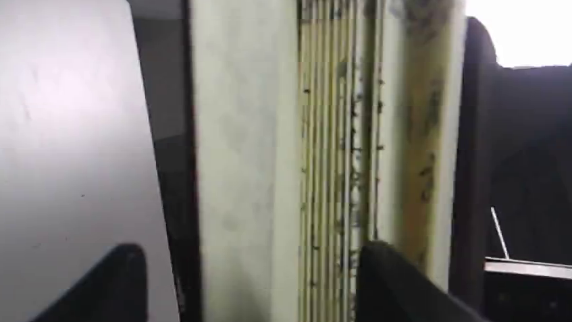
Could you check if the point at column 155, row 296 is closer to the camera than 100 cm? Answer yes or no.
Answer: Yes
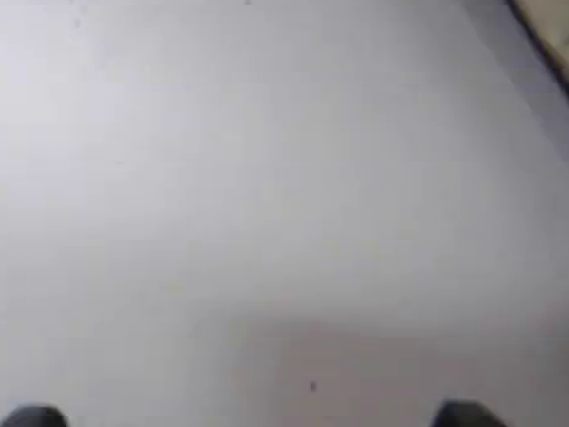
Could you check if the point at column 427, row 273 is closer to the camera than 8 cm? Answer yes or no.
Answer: No
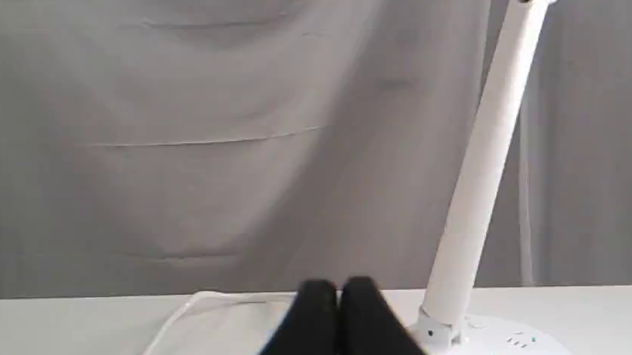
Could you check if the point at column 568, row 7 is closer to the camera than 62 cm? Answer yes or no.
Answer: No
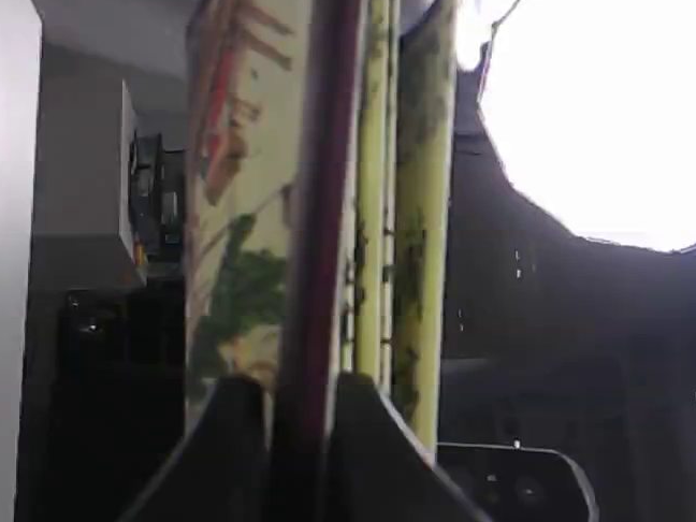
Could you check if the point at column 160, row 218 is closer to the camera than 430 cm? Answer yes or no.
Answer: Yes
